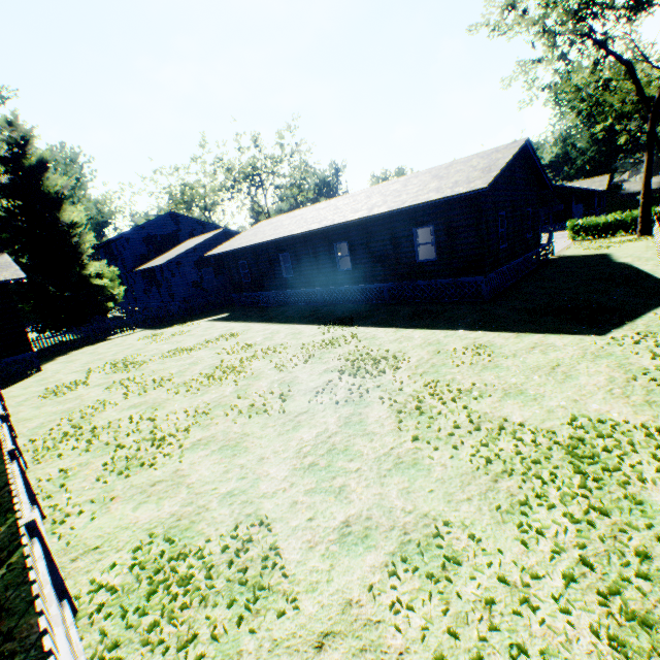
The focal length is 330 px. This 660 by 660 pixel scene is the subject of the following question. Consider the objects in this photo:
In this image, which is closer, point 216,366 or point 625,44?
point 216,366

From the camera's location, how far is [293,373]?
9.72m

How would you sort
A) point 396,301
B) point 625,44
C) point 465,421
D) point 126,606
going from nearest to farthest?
point 126,606 → point 465,421 → point 396,301 → point 625,44

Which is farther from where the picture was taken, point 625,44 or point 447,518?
point 625,44

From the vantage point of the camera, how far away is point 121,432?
25.9 ft

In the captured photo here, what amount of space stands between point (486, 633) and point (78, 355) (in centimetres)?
2238

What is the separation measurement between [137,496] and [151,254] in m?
35.5

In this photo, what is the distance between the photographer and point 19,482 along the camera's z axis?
14.3 feet

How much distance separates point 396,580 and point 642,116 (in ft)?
193

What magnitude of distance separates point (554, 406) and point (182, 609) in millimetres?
6175

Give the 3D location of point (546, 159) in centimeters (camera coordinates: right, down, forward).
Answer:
(4358, -3443, 6656)

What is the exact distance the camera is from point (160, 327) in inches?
940

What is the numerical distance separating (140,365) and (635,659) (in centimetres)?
1515

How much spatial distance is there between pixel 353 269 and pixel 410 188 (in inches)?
198

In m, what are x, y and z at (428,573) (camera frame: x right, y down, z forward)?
(0.99, 2.45, 3.32)

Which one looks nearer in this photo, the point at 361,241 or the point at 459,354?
the point at 459,354

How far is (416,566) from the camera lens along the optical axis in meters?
3.41

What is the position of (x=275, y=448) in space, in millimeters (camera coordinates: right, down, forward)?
(-998, 2176, 6082)

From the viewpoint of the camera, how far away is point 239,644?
3.04 metres

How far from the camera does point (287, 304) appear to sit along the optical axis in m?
23.3

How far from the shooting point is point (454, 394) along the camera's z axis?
6.71 meters

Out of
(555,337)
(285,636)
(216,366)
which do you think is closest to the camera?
(285,636)

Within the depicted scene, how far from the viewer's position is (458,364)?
816 centimetres
